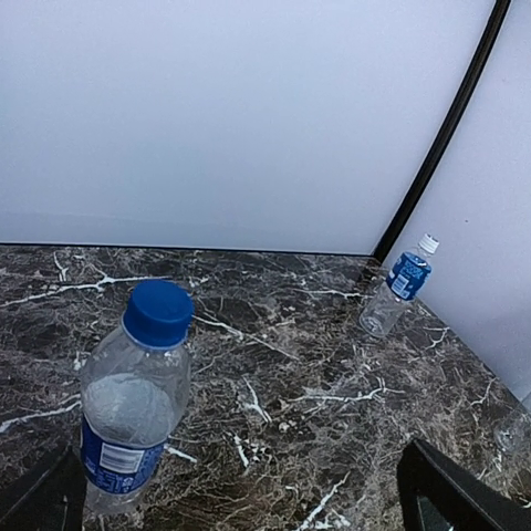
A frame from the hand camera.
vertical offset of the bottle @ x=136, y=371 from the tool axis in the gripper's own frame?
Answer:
3.1 centimetres down.
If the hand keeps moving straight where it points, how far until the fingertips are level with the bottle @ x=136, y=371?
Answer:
Approx. 7.6 centimetres.
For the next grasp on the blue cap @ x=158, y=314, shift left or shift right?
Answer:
Left.
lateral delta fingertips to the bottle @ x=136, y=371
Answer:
5.0 centimetres to the left.
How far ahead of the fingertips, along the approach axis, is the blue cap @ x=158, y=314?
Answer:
Approx. 8.0 centimetres.
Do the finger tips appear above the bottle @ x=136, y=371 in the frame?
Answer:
No.
